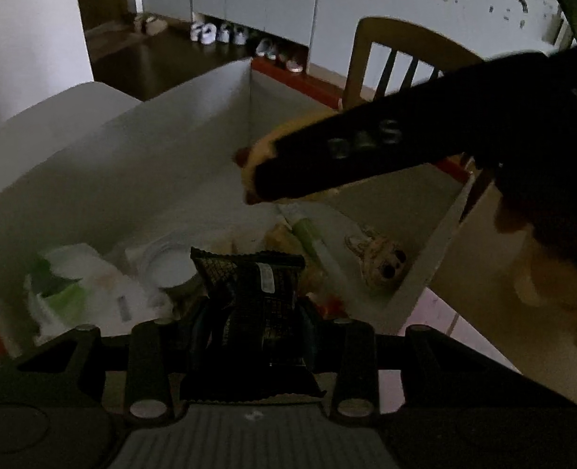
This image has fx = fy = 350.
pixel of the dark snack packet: x=249, y=297
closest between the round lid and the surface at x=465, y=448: The surface at x=465, y=448
